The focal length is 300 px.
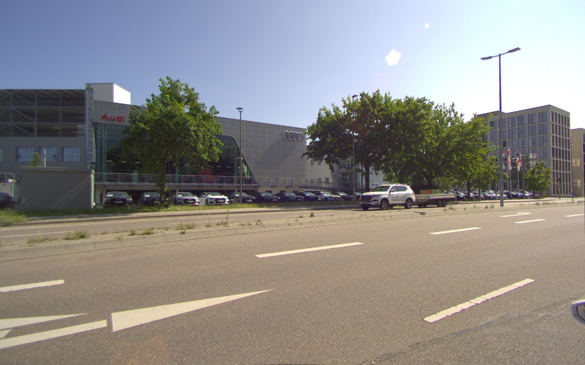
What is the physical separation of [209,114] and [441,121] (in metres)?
30.3

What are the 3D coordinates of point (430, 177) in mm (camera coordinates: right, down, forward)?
(17608, -874, 38843)

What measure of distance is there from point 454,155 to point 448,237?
123 feet

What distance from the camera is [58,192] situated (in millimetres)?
19642

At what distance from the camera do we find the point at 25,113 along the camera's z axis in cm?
6805

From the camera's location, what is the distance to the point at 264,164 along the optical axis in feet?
151

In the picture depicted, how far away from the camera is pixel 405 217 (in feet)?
42.5

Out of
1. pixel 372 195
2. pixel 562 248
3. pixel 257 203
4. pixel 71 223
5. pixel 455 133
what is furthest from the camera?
pixel 455 133

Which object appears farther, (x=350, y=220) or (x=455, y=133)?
(x=455, y=133)

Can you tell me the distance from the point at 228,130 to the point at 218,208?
24.7 m

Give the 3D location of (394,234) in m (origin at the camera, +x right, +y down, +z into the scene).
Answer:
(2.91, 1.39, 8.72)

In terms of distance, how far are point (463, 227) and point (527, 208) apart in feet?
40.3

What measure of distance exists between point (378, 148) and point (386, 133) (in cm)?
175

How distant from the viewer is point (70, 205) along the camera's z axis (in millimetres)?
19942

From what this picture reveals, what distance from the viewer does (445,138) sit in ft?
115

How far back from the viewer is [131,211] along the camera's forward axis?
716 inches

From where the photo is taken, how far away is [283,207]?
22167mm

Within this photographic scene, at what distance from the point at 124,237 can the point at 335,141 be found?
24218mm

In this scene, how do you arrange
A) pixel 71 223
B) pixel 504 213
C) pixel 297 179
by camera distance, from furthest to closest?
pixel 297 179 → pixel 504 213 → pixel 71 223

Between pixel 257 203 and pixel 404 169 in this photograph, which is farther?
pixel 404 169

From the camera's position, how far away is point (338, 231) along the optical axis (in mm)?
9124

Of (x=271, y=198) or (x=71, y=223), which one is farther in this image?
(x=271, y=198)

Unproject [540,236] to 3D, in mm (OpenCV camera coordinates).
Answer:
(7238, 1473, 8834)
